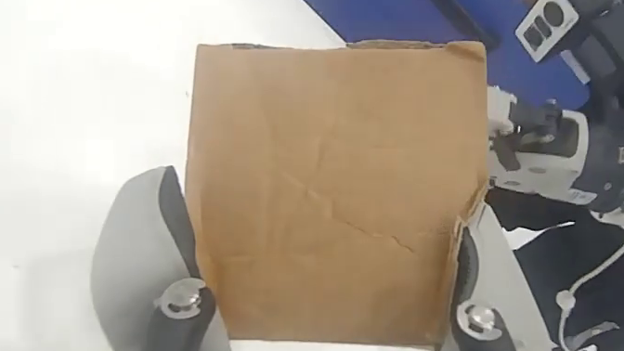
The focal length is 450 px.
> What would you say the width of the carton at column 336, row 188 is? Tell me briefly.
roughly 7.8 cm
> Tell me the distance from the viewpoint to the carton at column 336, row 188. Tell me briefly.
11.8 cm from the camera.
